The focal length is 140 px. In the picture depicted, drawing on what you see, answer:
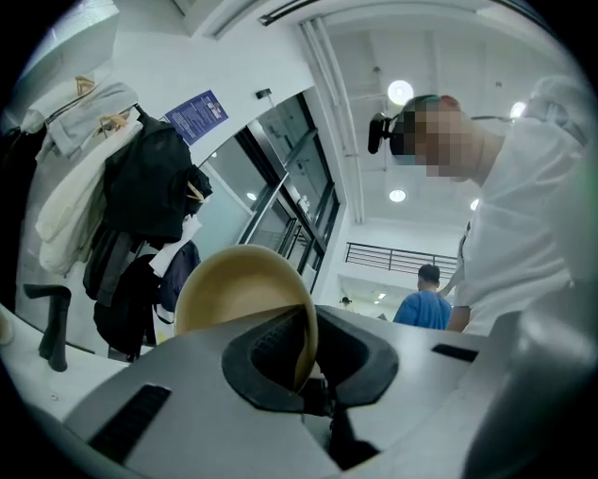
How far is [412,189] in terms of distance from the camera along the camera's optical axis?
3494 millimetres

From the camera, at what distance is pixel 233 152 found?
1433mm

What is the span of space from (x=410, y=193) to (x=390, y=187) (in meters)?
0.69

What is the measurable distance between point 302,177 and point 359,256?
10.712ft

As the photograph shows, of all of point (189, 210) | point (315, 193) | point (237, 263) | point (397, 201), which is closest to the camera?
point (237, 263)

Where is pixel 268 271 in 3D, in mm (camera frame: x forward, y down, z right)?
(120, 28, -26)

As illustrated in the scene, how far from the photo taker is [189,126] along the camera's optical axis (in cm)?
67.7

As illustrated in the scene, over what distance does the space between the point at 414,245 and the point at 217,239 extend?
17.467 ft

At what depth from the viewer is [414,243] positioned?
156.46 inches

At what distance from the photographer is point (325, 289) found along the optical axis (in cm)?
361.6

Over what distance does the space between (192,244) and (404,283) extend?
4912 mm

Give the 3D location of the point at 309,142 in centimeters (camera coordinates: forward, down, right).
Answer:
(281.9, -218.2, 23.6)

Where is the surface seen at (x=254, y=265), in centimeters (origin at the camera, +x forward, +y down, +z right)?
(11.9, 2.3, -3.9)

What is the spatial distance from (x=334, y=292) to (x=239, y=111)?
4712 mm

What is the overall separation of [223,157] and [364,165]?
383.9cm

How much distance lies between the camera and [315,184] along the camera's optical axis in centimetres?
329.1

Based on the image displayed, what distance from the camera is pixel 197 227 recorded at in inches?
28.42

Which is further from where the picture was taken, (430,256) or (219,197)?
(430,256)

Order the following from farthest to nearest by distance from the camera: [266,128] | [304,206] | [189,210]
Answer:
[304,206] > [266,128] > [189,210]

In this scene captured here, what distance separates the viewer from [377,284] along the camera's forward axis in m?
4.02

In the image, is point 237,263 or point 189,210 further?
point 189,210

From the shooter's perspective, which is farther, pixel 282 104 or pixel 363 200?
pixel 363 200

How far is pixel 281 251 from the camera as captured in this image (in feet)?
7.52
